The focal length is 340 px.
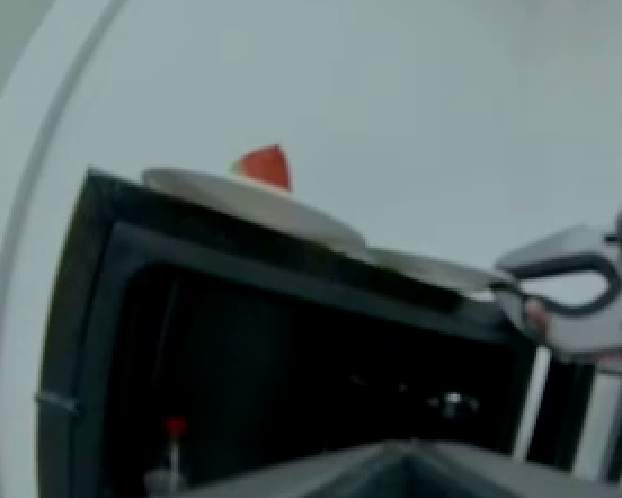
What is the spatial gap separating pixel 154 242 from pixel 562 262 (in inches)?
9.27

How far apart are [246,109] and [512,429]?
589 millimetres

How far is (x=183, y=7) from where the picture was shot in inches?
21.29

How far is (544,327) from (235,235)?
171 mm

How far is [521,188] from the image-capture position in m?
0.744

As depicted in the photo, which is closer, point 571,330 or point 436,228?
point 571,330

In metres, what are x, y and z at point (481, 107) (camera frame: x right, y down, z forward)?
(0.394, -0.357, 0.727)

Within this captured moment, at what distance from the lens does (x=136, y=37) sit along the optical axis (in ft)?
1.699

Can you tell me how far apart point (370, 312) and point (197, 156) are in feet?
1.417

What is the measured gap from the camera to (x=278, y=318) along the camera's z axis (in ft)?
1.670

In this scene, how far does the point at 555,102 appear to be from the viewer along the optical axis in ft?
2.341

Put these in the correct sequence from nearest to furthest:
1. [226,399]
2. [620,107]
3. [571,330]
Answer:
[571,330] < [226,399] < [620,107]

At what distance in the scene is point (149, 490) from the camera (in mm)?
382

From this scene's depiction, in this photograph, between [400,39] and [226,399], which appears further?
[400,39]

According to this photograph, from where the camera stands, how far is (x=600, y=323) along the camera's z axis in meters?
0.116

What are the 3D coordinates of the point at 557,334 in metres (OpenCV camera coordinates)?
(0.121, 0.042, 0.136)

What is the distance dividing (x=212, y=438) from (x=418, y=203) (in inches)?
21.44

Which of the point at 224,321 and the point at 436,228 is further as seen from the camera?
the point at 436,228

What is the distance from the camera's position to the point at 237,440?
46.9 centimetres

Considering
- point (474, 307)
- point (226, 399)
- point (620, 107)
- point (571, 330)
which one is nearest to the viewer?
point (571, 330)

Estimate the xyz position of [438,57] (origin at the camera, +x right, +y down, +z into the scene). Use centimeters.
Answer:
(27.0, -45.2, 69.7)

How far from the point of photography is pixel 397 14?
674mm

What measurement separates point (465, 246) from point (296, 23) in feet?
1.856
